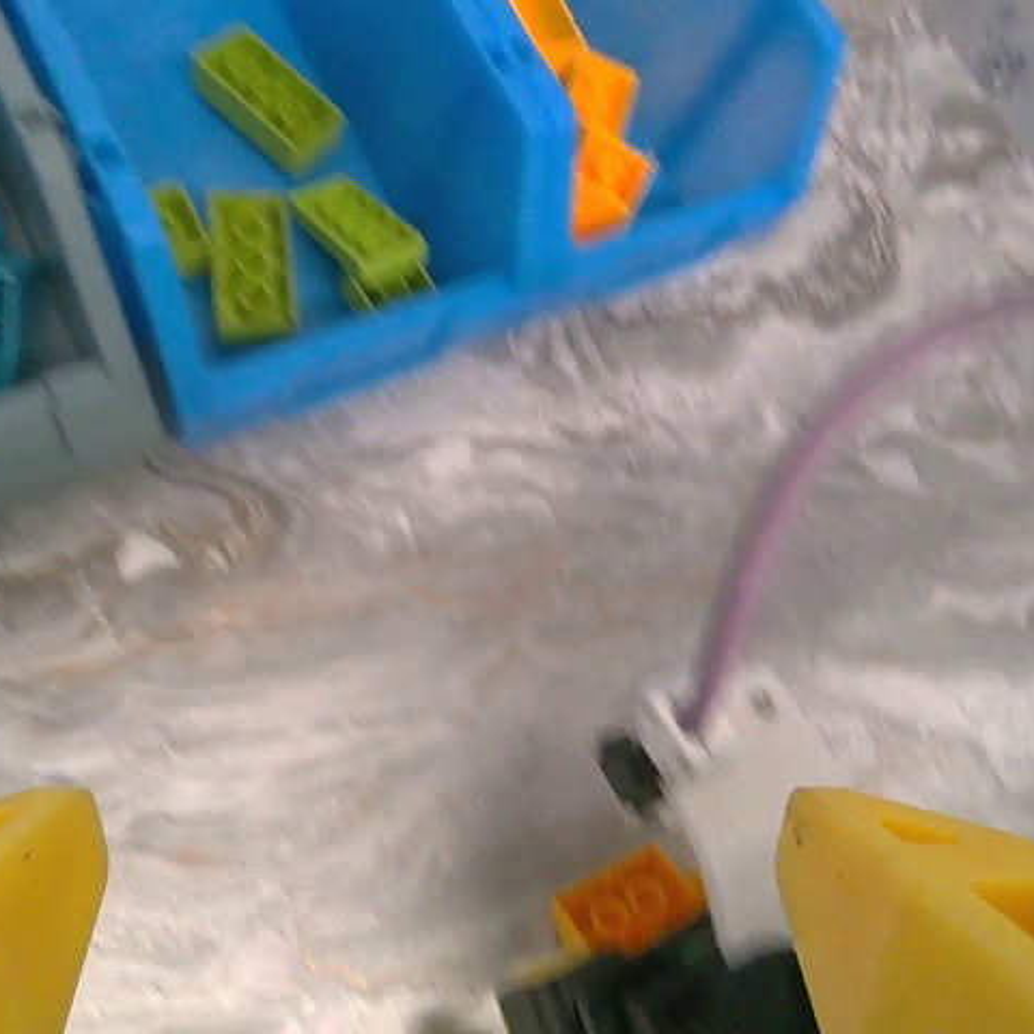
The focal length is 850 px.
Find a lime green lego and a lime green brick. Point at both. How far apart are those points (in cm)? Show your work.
Lime green lego: pixel (257, 91), depth: about 37.6 cm
Lime green brick: pixel (354, 225), depth: about 36.7 cm
Gap in the image plane: about 7.8 cm
Depth gap = 37.6 - 36.7 = 0.9 cm
Total distance = sqrt(gap in the image plane^2 + depth gap^2) = sqrt(7.8^2 + 0.9^2) = 7.9 cm
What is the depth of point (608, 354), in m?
0.41
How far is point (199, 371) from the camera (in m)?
0.28
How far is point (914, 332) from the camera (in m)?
0.46
